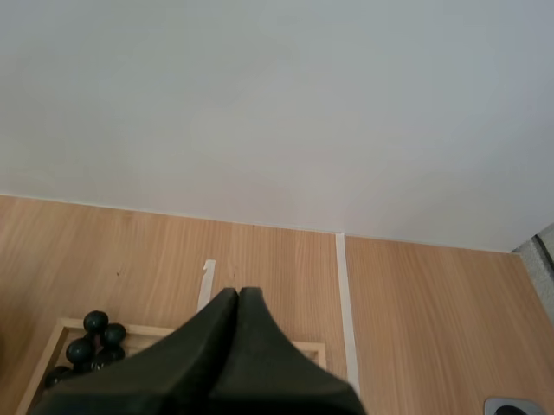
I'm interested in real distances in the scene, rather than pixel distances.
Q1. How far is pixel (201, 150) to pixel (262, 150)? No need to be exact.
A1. 6 centimetres

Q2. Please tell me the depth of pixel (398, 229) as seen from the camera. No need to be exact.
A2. 44 centimetres

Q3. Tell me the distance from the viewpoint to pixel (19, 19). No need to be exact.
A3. 24 centimetres

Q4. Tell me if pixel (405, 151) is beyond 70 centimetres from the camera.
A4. no

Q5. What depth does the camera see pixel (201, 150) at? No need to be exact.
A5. 34 centimetres

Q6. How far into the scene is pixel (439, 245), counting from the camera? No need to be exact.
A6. 47 centimetres

